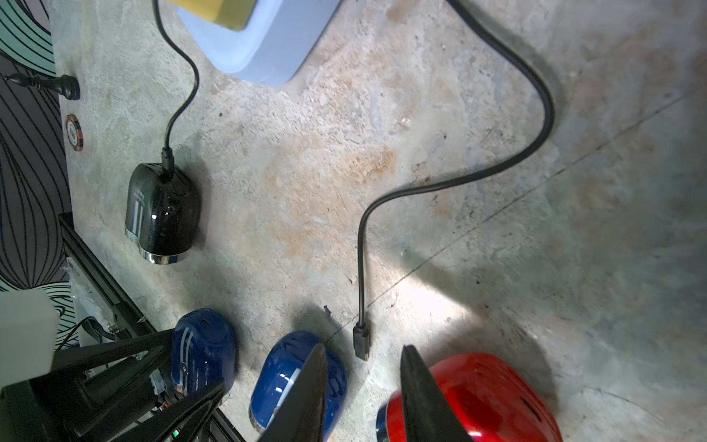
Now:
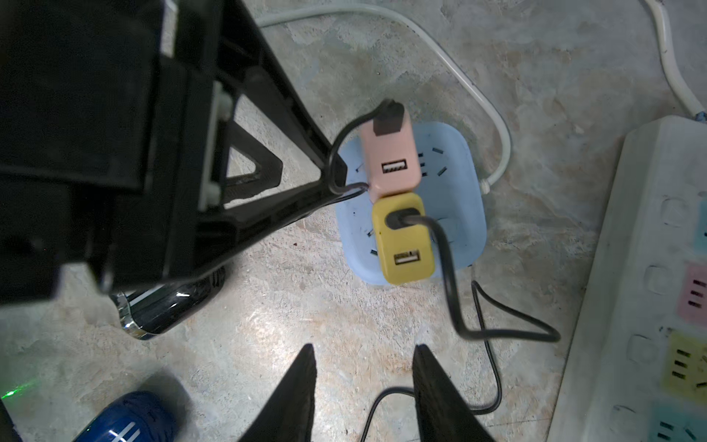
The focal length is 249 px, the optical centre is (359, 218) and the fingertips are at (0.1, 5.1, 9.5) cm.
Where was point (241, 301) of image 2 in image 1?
[217, 202]
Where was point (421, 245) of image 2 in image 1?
out of view
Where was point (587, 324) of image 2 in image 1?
out of view
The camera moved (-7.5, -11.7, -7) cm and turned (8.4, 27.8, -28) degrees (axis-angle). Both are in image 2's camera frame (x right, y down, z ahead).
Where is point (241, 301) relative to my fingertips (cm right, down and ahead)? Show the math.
Match in image 1: (217, 202)
Lens distortion: small
Without the rotation = (217, 202) rotated by (-8.4, -27.8, 28) degrees = (21, 100)
Parallax in x = 21 - 241 = -220 px
Pixels from centre = 21 - 359 = -338 px
Depth = (focal length * move right - pixels from centre * move ahead) / parallax = (249 * (-7.5) - (-338) * (-7)) / (-220) = (-1867.5 - 2366) / (-220) = -4233.5 / (-220) = 19.2 cm
Right of the camera ≈ -9.2 cm
Down from the camera ≈ 6.0 cm
From the fingertips = (right, down, depth) - fingertips = (-9.2, 6.0, 19.2) - (0.1, 5.1, 9.5) = (-9.3, 0.9, 9.7) cm
Would the fingertips close on that exact spot? no
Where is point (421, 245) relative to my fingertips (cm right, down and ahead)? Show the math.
Match in image 1: out of view, so can't triangulate
Estimated depth ≈ 11.9 cm
Right of the camera = (x - centre x) * depth / focal length = (421 - 359) * 11.9 / 249 = 3.0 cm
Down from the camera = (y - centre y) * depth / focal length = (245 - 218) * 11.9 / 249 = 1.3 cm
From the fingertips = (right, down, depth) - fingertips = (3.0, 1.3, 11.9) - (0.1, 5.1, 9.5) = (2.9, -3.8, 2.4) cm
Would the fingertips close on that exact spot? no
